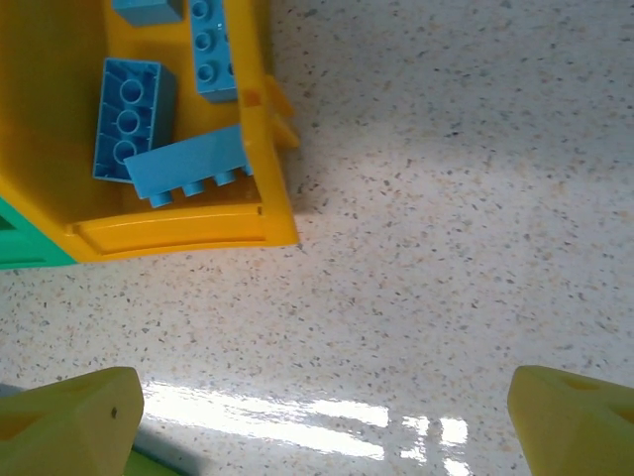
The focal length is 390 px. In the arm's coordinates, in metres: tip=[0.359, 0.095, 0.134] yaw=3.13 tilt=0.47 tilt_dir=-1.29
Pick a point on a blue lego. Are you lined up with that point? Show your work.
Blue lego: at (210, 40)
Where the gripper would land: (355, 301)
Error right in the picture: about -0.071 m
Error up in the picture: about 0.136 m
Picture right, in the arm's axes = (cos(yaw), sin(yaw)) = (cos(3.13), sin(3.13)) = (-1.000, 0.012)
Picture up, in the arm's axes = (-sin(yaw), cos(yaw)) = (-0.012, -1.000)
Move = error right * picture right + error up * picture up = -0.071 * (-1.000, 0.012) + 0.136 * (-0.012, -1.000) = (0.069, -0.137) m
Goal = tip + move = (0.359, 0.095) + (0.069, -0.137) = (0.428, -0.042) m
Length of the move = sqrt(0.069^2 + (-0.137)^2) = 0.153 m
Lined up (within 0.02 m)? 0.153 >= 0.02, so no
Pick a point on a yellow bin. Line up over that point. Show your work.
Yellow bin: at (55, 42)
Where the gripper would land: (355, 301)
Error right in the picture: about -0.141 m
Error up in the picture: about 0.130 m
Picture right, in the arm's axes = (cos(yaw), sin(yaw)) = (cos(3.13), sin(3.13)) = (-1.000, 0.012)
Picture up, in the arm's axes = (-sin(yaw), cos(yaw)) = (-0.012, -1.000)
Move = error right * picture right + error up * picture up = -0.141 * (-1.000, 0.012) + 0.130 * (-0.012, -1.000) = (0.139, -0.132) m
Goal = tip + move = (0.359, 0.095) + (0.139, -0.132) = (0.498, -0.037) m
Length of the move = sqrt(0.139^2 + (-0.132)^2) = 0.192 m
Already lined up (within 0.02 m)? 0.192 >= 0.02, so no
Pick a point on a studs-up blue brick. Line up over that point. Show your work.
Studs-up blue brick: at (135, 124)
Where the gripper would land: (355, 301)
Error right in the picture: about -0.118 m
Error up in the picture: about 0.098 m
Picture right, in the arm's axes = (cos(yaw), sin(yaw)) = (cos(3.13), sin(3.13)) = (-1.000, 0.012)
Picture up, in the arm's axes = (-sin(yaw), cos(yaw)) = (-0.012, -1.000)
Move = error right * picture right + error up * picture up = -0.118 * (-1.000, 0.012) + 0.098 * (-0.012, -1.000) = (0.117, -0.099) m
Goal = tip + move = (0.359, 0.095) + (0.117, -0.099) = (0.476, -0.004) m
Length of the move = sqrt(0.117^2 + (-0.099)^2) = 0.153 m
Already lined up (within 0.02 m)? 0.153 >= 0.02, so no
